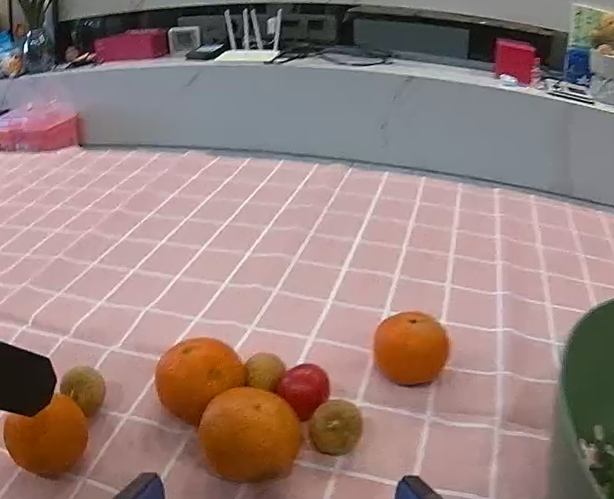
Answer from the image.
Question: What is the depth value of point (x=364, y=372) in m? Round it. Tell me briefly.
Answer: About 0.3 meters from the camera.

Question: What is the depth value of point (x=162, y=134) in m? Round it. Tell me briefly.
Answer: About 2.0 meters from the camera.

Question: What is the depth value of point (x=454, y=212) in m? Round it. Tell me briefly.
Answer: About 0.5 meters from the camera.

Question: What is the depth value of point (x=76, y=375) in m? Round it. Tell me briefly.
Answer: About 0.3 meters from the camera.

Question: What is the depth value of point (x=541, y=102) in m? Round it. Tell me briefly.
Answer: About 1.5 meters from the camera.

